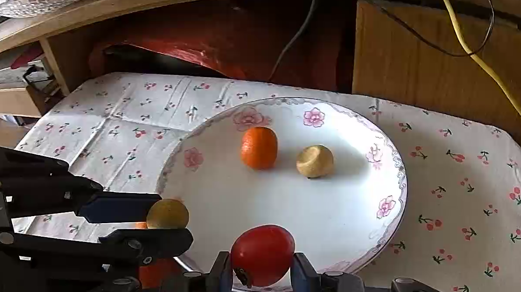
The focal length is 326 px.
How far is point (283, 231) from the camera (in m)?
0.145
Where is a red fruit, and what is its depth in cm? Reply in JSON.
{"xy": [262, 255], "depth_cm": 13.6}
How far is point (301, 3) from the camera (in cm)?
43.2
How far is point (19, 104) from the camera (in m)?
0.384
